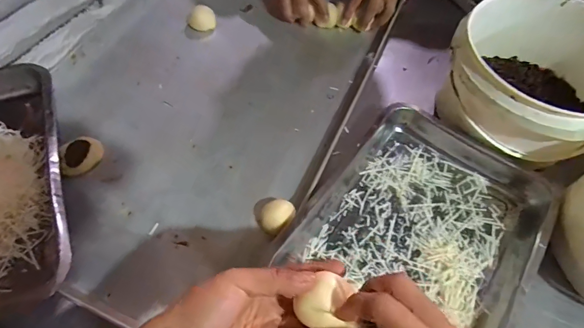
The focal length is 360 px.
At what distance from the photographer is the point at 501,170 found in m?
0.524

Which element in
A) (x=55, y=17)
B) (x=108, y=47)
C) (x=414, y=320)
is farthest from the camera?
(x=55, y=17)

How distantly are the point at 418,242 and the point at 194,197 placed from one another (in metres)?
0.299

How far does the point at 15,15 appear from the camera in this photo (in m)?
1.263

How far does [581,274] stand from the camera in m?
0.436

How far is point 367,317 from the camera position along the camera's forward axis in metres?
0.223

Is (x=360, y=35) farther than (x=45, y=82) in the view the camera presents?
Yes

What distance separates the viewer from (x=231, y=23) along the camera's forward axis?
25.91 inches

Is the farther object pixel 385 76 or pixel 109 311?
pixel 385 76

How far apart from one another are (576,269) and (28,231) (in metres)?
0.660

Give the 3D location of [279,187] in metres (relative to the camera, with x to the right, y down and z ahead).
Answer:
(-0.017, 0.033, 0.489)

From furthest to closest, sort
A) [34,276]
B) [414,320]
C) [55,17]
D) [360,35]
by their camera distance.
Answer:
[55,17] > [360,35] > [34,276] > [414,320]

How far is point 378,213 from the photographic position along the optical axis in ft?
1.570

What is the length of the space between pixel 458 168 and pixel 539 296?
0.611 feet

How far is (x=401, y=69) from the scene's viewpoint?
62.9cm

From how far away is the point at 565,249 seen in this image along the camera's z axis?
45.6 centimetres

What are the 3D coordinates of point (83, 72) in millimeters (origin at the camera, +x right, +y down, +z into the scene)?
(-330, -146, 566)

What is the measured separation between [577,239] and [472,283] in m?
0.137

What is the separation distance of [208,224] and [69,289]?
0.170 meters

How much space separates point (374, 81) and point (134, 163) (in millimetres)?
406

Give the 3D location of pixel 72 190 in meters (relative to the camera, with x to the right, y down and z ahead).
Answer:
(-0.292, 0.036, 0.476)

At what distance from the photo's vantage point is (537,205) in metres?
0.469
